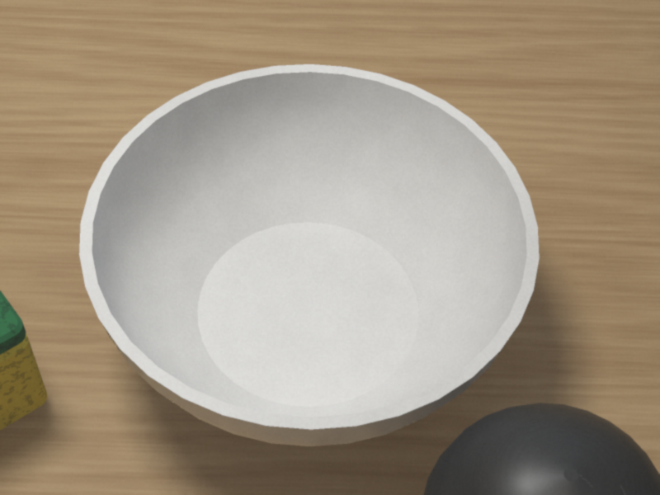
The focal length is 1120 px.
farther from camera: the bowl at pixel x=308, y=252 than the spot at x=601, y=435? Yes or no?
=> Yes.
Need depth of the spot at x=598, y=147 from the camera. In metres, please.
=> The distance between the lens and the spot at x=598, y=147 is 0.353 m.
Camera distance of the spot at x=583, y=174 (metres)?
=> The camera depth at the spot at x=583, y=174 is 0.346 m.
What is the distance between the camera and the spot at x=525, y=325 (metres)?
=> Looking through the camera, the spot at x=525, y=325 is about 0.312 m away.
Depth of the spot at x=526, y=450 from the viewer (metres)?
=> From where the picture was taken, the spot at x=526, y=450 is about 0.229 m away.
The bowl at pixel x=308, y=252 from the spot at x=526, y=450, distance (metres)?
=> The straight-line distance between the bowl at pixel x=308, y=252 and the spot at x=526, y=450 is 0.109 m.
